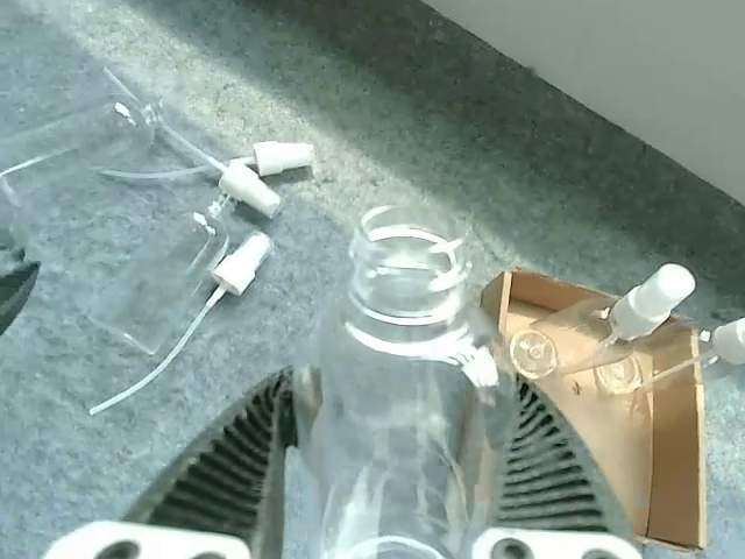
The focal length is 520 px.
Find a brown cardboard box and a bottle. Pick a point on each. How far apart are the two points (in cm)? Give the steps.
Brown cardboard box: at (645, 439), depth ≈ 38.5 cm
Bottle: at (408, 398), depth ≈ 10.6 cm
Offset across the image ≈ 20.7 cm
Depth offset = 38.5 - 10.6 = 27.9 cm
Distance = √(offset across the image² + depth offset²) = √(20.7² + 27.9²) = 34.7 cm
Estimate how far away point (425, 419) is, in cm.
10.6
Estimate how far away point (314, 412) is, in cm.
11.2
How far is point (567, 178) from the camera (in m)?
0.446
